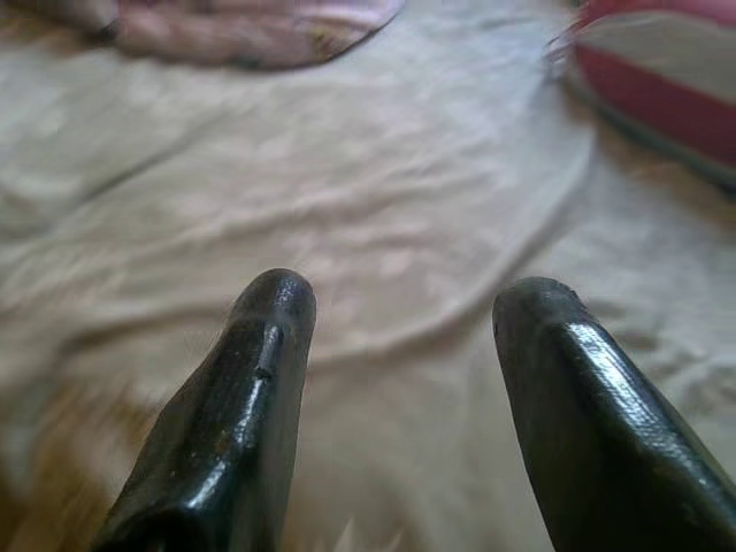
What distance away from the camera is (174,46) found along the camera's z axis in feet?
1.453

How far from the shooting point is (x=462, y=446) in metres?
0.272

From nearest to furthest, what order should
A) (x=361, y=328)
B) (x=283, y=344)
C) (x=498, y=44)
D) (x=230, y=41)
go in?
(x=283, y=344) → (x=361, y=328) → (x=230, y=41) → (x=498, y=44)

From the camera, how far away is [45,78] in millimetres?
375

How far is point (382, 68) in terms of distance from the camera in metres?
0.582

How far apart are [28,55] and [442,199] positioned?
37.5cm

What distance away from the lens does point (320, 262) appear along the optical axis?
333 mm

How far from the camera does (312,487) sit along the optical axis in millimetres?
238

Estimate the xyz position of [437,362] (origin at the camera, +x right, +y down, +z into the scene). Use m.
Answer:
(0.045, 0.058, 0.306)

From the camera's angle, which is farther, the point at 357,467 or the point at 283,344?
the point at 357,467

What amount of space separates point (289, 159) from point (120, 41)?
0.661 ft

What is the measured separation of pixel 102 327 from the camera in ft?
0.842

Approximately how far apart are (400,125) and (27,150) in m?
0.335

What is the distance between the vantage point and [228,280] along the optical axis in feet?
0.983

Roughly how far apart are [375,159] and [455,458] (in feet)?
0.927

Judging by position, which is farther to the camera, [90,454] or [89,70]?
[89,70]

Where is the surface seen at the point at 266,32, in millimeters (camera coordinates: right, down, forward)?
(-108, -254, 483)

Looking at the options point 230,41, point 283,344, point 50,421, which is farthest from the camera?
point 230,41

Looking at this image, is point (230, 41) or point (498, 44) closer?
point (230, 41)

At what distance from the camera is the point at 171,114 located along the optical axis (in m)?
0.394

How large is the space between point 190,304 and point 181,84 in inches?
9.89

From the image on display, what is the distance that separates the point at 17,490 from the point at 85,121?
0.861 ft

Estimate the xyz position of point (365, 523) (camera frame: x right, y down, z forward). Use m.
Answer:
(-0.002, 0.127, 0.236)
